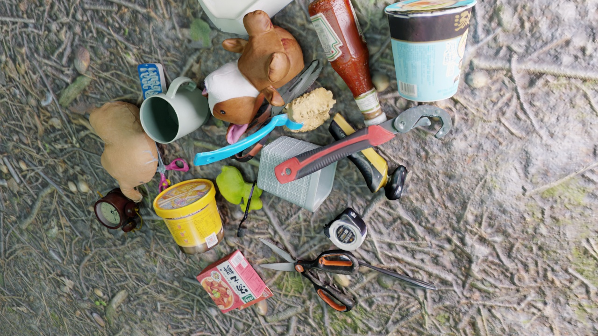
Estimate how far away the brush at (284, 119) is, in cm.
63.2
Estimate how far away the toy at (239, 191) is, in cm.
82.2
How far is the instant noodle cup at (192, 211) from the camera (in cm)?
84.1
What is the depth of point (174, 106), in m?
0.71
